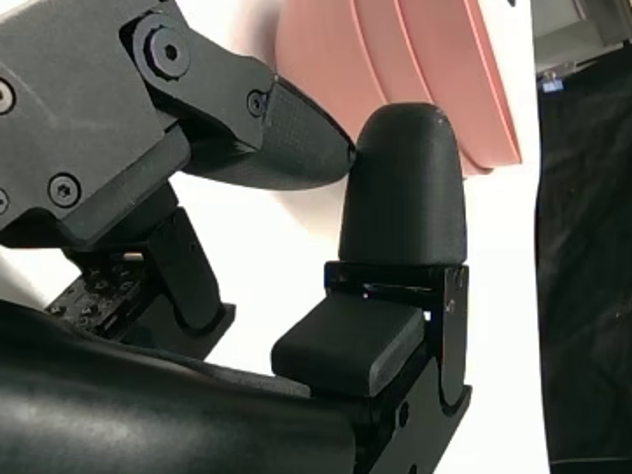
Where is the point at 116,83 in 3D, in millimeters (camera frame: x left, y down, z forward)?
(23, -18, 84)

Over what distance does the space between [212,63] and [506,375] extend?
44.1cm

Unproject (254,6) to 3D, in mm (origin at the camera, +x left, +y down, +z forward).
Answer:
(28, -106, 325)

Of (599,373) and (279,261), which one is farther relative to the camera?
(599,373)

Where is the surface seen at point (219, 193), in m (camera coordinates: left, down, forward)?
(0.036, -0.016, 0.268)

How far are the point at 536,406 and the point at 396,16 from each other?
375mm

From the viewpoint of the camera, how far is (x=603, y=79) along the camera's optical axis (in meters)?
1.024

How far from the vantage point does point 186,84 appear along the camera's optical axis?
92 millimetres

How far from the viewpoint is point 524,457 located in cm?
48.0

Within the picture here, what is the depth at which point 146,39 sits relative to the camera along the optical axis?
88mm

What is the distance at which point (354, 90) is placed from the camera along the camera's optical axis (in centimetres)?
28.3

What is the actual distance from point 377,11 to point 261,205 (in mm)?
89

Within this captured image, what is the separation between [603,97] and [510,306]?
1.953 ft

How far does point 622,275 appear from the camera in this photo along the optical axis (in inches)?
33.12

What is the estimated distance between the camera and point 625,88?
3.262ft

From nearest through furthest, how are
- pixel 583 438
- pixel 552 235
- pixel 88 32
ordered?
pixel 88 32, pixel 583 438, pixel 552 235

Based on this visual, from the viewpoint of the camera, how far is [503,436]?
0.452 meters

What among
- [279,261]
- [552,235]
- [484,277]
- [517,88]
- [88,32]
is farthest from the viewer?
[552,235]

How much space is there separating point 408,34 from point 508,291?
330 mm

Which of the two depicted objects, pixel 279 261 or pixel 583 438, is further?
pixel 583 438

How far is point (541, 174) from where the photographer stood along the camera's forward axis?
971 mm
